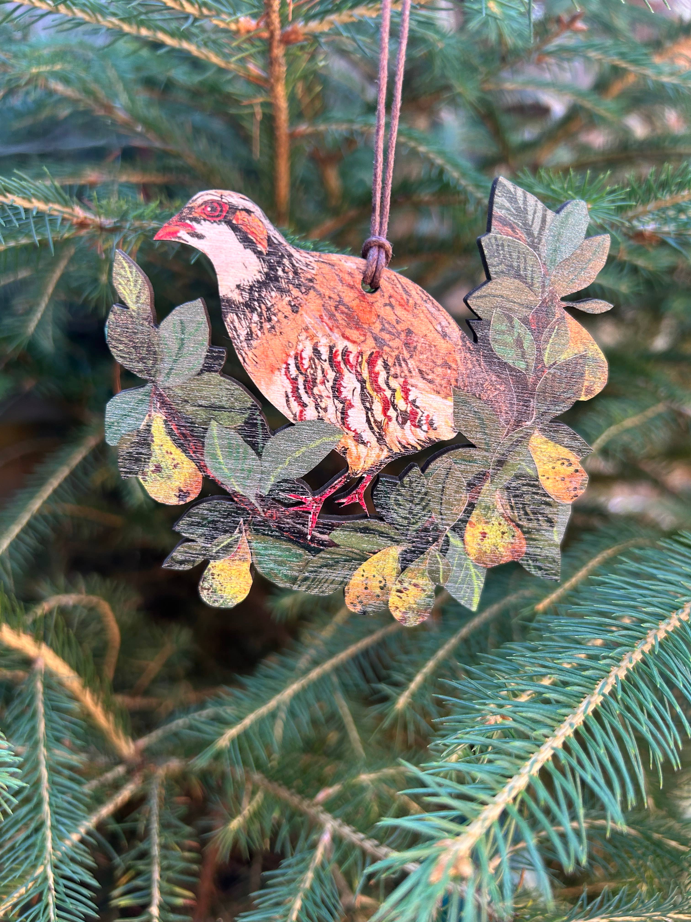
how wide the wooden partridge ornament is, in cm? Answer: 9.7
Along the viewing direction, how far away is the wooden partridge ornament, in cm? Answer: 14.3
